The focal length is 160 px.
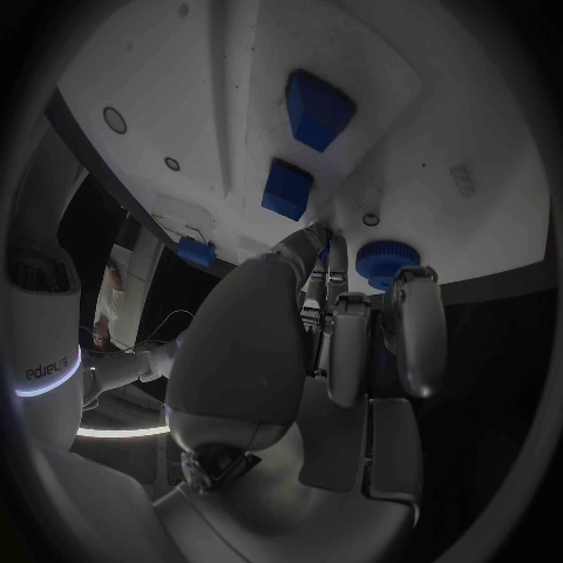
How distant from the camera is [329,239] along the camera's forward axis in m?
0.137

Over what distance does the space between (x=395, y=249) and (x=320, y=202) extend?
68 mm

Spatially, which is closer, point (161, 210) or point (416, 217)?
point (416, 217)

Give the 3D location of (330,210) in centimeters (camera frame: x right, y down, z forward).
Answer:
(3.2, -4.0, 10.6)

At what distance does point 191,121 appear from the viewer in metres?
0.056

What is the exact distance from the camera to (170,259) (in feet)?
5.018

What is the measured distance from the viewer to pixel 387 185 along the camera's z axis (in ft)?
0.229

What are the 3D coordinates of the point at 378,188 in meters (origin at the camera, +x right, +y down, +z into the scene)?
(0.052, -0.042, 0.074)

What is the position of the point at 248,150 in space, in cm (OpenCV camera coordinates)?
(-1.8, -5.3, 6.9)

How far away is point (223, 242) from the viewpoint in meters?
0.235

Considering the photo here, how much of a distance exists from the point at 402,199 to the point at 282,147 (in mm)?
71

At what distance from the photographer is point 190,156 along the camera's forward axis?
0.078 meters

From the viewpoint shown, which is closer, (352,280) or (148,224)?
(352,280)

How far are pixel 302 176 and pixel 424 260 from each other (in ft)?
0.410

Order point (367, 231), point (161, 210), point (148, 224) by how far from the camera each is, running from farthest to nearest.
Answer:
point (148, 224) > point (161, 210) > point (367, 231)

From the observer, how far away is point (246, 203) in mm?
112

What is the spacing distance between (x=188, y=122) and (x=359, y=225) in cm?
12.0

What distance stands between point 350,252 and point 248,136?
0.122m

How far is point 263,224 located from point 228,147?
76 mm

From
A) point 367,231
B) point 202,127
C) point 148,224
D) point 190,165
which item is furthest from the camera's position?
point 148,224

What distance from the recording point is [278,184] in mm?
71

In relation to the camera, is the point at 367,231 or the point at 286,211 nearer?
the point at 286,211

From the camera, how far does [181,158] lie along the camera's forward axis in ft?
0.264
